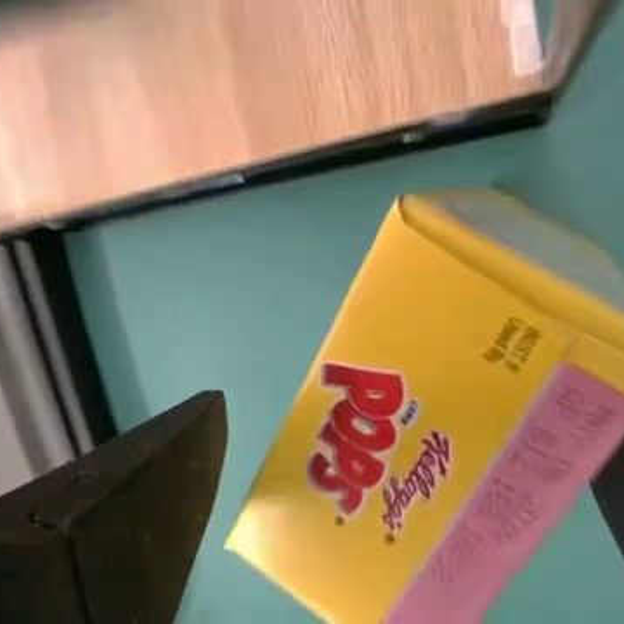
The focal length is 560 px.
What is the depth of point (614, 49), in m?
0.169
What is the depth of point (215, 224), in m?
0.224
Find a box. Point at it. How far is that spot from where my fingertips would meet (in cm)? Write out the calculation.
Where the fingertips would meet: pixel (405, 416), depth ≈ 11.0 cm
Box: pixel (484, 456), depth ≈ 8.0 cm
Ahead = object depth - fingertip depth = 8.0 - 11.0 = -3.0 cm
Right of the fingertips ≈ 0.9 cm
Down from the fingertips ≈ 0.1 cm
Straight-line distance = √(ahead² + right² + down²) = √((-3.0)² + 0.9² + 0.1²) = 3.1 cm
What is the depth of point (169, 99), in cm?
17.2
